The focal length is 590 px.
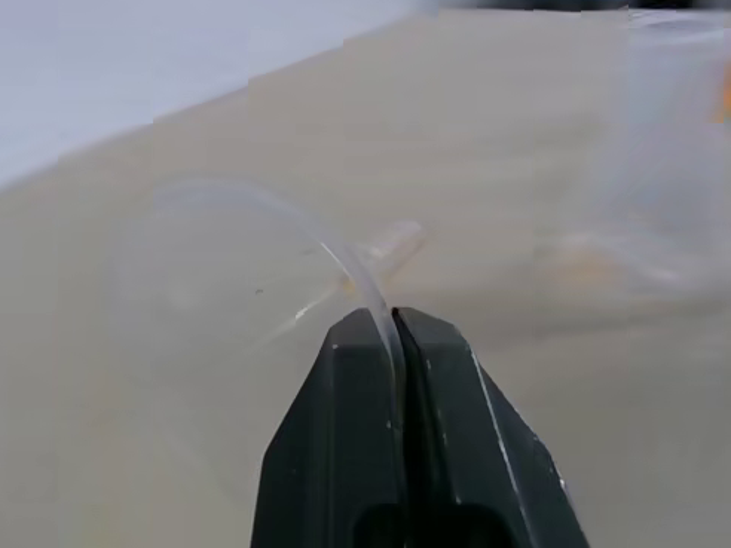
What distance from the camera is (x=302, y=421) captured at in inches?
2.60

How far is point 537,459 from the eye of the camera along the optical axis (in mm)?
64

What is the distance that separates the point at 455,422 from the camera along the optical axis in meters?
0.065

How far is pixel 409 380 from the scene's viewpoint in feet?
0.240

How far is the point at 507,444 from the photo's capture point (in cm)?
6.4

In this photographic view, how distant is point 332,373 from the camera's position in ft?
0.229

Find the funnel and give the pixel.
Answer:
[257,253]

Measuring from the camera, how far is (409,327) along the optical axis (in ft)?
0.269
